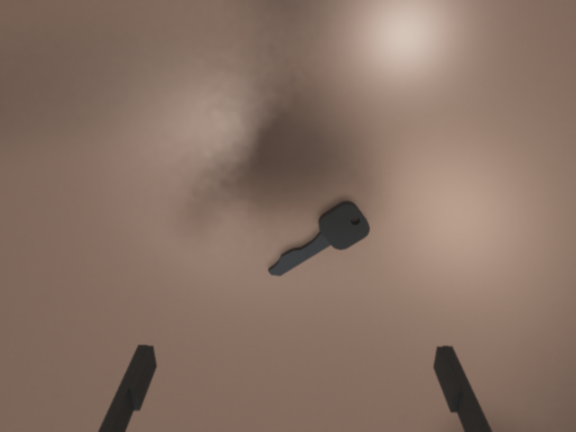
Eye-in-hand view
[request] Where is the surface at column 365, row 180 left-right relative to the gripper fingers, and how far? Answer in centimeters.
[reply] right by 3.0 cm
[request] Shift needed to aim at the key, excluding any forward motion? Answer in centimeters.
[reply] right by 1.5 cm, up by 1.7 cm
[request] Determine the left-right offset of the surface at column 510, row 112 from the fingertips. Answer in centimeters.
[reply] right by 8.5 cm
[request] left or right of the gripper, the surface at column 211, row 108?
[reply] left
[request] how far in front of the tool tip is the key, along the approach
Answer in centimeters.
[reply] 5.7 cm
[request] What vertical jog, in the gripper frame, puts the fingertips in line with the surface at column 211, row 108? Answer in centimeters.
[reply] up by 7.2 cm
